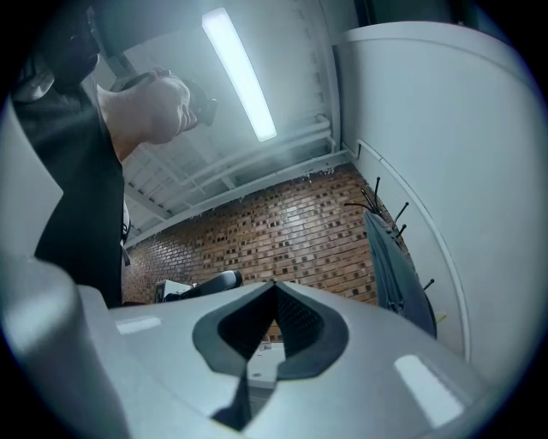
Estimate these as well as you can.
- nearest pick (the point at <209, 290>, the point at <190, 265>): The point at <209, 290>.
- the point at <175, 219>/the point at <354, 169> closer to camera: The point at <354, 169>.
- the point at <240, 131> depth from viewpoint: 1.42 m.
